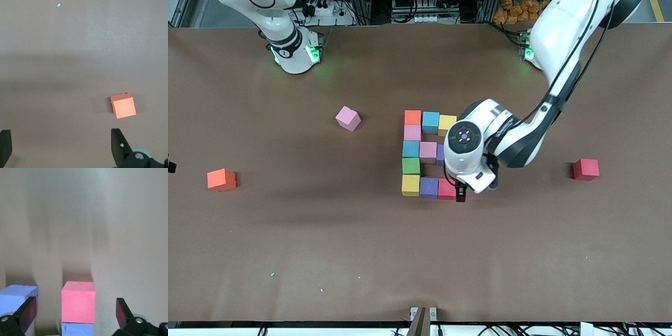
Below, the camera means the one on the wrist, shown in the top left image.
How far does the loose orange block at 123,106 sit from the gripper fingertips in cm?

40.6

